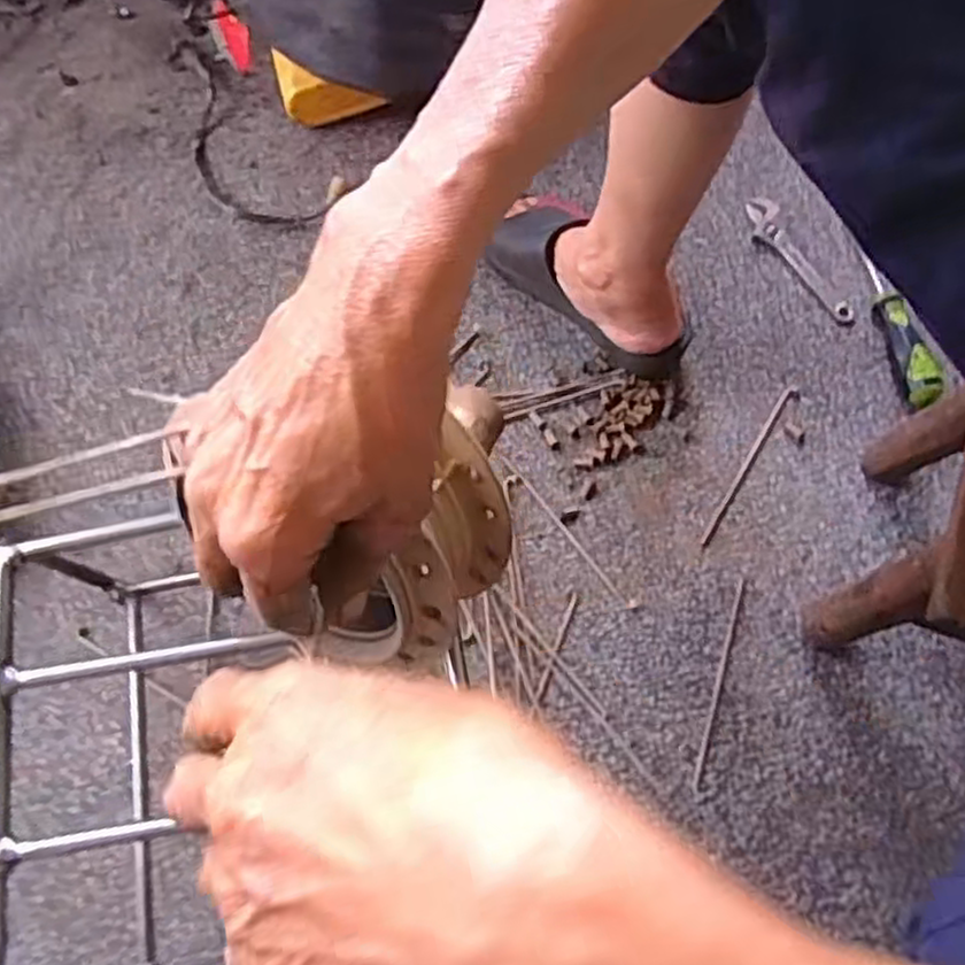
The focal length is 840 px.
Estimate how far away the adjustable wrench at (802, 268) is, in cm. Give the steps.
Edge pixels: (749, 199), (843, 327)
Physical size parallel to the image plane ≈ 14.6 cm
Size in pixels = √((843 − 749)² + (327 − 199)²) = 159 px
Distance = focal length × physical size ÷ size in pixels = 840 × 14.6 ÷ 159 = 77.1 cm
